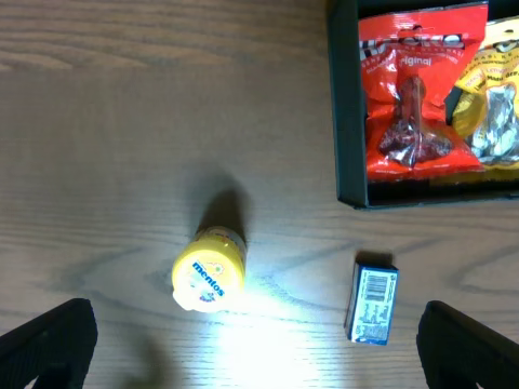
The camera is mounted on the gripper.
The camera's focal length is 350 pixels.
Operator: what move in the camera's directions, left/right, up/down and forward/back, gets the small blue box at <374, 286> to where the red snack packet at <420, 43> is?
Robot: right: 0.023 m, up: 0.215 m, back: 0.045 m
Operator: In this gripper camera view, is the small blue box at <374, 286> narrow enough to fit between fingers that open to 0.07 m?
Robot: yes
